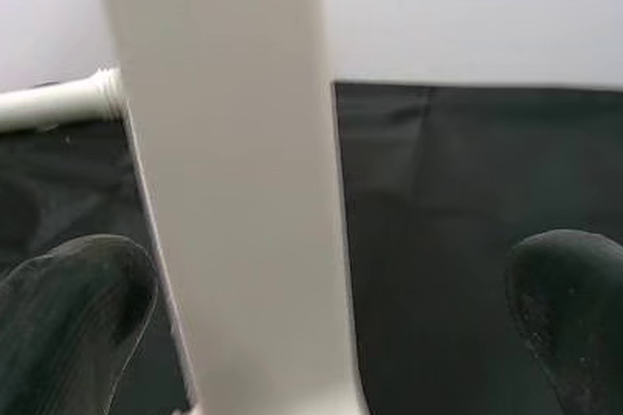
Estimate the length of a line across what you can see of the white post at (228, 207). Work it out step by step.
Physical span ≈ 3.7 cm
Endpoints: (153, 217), (340, 193)
Span in the image = √((340 − 153)² + (217 − 193)²) = 189 px
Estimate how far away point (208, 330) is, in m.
0.129
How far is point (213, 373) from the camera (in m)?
0.134
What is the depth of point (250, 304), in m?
0.129
